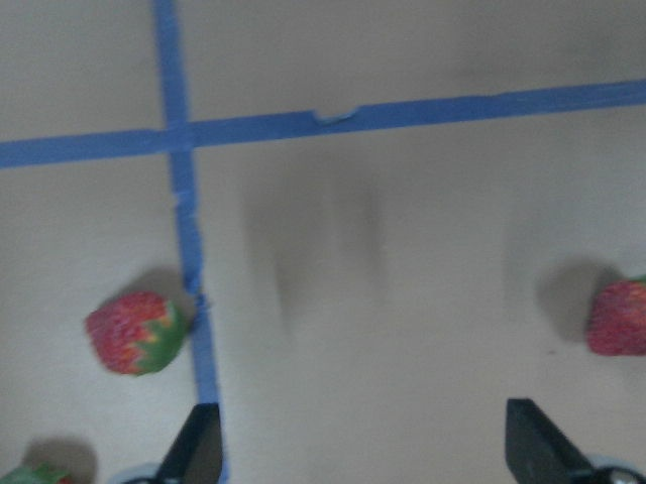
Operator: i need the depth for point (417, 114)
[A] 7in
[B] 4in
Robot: A
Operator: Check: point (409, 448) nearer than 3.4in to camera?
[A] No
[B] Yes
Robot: A
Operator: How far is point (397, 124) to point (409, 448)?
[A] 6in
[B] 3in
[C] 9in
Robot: A
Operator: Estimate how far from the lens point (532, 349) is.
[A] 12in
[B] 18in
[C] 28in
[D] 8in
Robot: D
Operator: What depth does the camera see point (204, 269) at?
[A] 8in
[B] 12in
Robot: A
